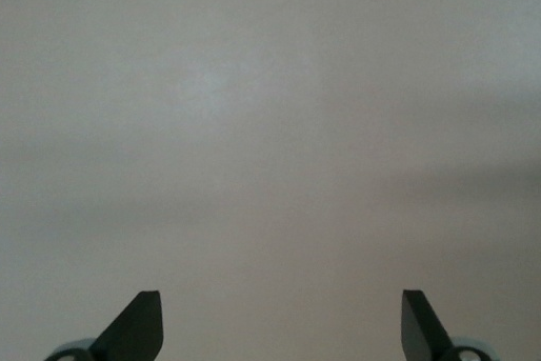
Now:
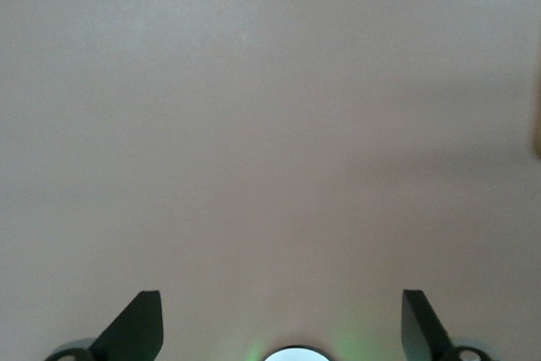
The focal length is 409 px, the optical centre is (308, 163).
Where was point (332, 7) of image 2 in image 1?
[314, 149]
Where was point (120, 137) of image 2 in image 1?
[92, 275]
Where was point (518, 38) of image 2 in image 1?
[531, 185]
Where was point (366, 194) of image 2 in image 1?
[358, 352]
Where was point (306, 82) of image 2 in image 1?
[287, 227]
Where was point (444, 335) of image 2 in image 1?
on the gripper
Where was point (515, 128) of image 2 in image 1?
[534, 287]
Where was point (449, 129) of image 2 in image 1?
[453, 285]
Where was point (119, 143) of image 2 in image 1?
[90, 282]
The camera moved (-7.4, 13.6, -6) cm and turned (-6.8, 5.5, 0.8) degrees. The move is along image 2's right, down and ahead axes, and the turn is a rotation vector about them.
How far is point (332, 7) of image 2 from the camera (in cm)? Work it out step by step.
In image 1: (314, 149)
Lens distortion: small
With the camera's turn undone = (314, 149) rotated by (6.8, -5.5, -0.8) degrees = (274, 100)
Disparity in y = 100 - 7 = 93 px
Pixels from centre = 100 - 163 = -63 px
Depth = (focal length × move down - pixels from centre × move ahead) / disparity = (409 × 13.6 - (-63) × (-6)) / 93 = (5562.4 - 378) / 93 = 5184.4 / 93 = 55.7 cm
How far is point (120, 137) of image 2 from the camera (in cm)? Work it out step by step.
In image 1: (92, 275)
Lens distortion: small
With the camera's turn undone = (92, 275) rotated by (6.8, -5.5, -0.8) degrees = (47, 232)
Disparity in y = 232 - 137 = 95 px
Pixels from centre = 232 - 163 = 69 px
Depth = (focal length × move down - pixels from centre × move ahead) / disparity = (409 × 13.6 - 69 × (-6)) / 95 = (5562.4 - (-414)) / 95 = 5976.4 / 95 = 62.9 cm
